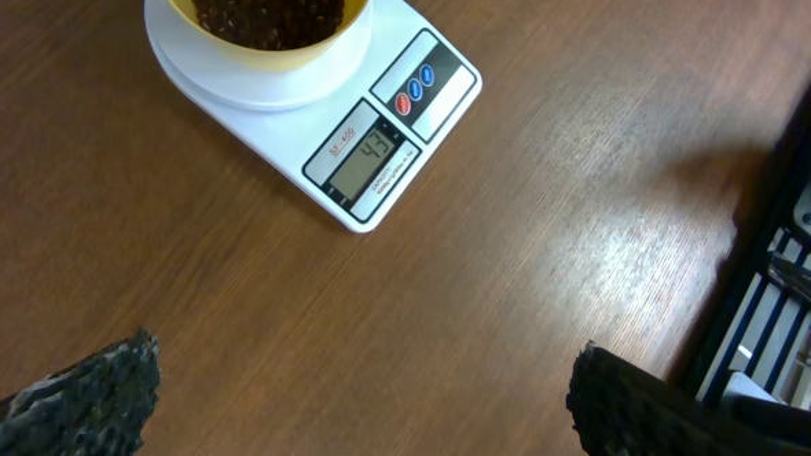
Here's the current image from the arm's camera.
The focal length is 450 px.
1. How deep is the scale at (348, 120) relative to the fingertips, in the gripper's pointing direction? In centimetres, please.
Roughly 22.4cm.
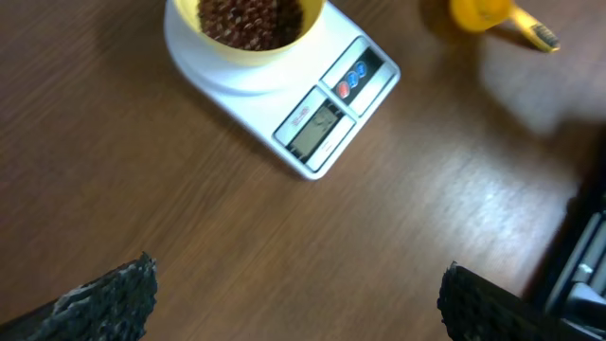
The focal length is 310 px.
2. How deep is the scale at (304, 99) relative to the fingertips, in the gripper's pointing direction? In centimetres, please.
Roughly 22.4cm.
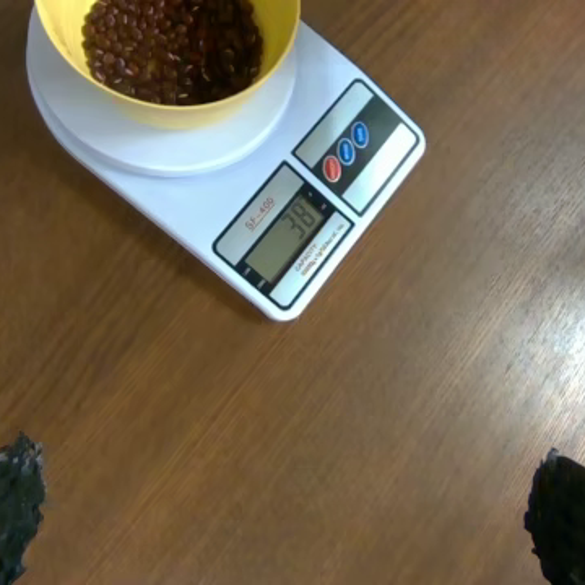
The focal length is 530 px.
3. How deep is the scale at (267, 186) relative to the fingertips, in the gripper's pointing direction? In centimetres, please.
Roughly 22.5cm.
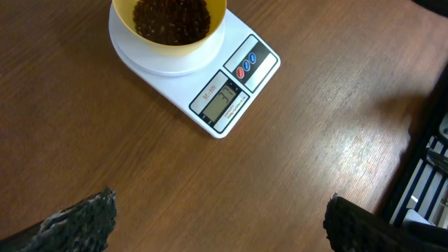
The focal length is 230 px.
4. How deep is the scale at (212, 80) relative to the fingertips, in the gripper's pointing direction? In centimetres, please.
Roughly 22.4cm.
